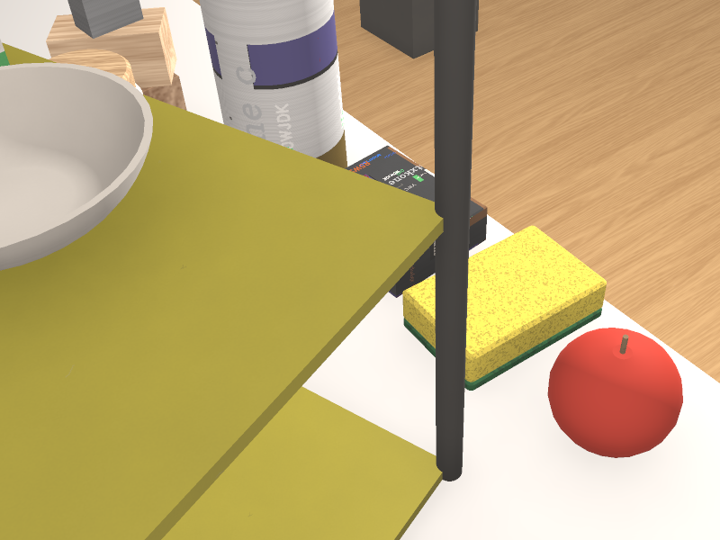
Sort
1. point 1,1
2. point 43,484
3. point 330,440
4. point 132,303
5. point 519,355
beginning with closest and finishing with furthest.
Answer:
1. point 43,484
2. point 132,303
3. point 330,440
4. point 519,355
5. point 1,1

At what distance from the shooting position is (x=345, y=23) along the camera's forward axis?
8.625 feet

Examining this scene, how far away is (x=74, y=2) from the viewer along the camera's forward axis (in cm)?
56.0

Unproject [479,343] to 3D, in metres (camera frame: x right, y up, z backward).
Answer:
(0.060, -0.037, -0.443)

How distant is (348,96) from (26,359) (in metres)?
2.118

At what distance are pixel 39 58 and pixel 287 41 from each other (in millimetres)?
136

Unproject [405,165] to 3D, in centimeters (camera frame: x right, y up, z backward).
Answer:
(2.9, 6.6, -55.6)

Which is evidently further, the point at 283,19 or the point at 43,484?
the point at 283,19

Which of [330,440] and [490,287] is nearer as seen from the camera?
[330,440]

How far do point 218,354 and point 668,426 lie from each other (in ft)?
0.735

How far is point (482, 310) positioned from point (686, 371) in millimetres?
109

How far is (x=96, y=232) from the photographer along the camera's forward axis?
1.032ft

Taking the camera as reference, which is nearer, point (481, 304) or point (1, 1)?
point (481, 304)

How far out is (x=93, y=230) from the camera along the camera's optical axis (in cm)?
31.6

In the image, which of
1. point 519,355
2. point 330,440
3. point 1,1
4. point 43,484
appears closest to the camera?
point 43,484

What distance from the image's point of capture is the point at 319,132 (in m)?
0.536

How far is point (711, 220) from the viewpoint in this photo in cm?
188.6

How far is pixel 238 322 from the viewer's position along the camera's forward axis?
0.278 m

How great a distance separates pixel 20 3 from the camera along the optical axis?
824 mm

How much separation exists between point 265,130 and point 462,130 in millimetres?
261

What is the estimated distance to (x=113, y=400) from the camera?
25.8 cm

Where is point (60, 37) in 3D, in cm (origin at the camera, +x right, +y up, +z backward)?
(-19.3, 15.0, -57.0)

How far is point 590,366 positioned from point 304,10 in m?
0.244
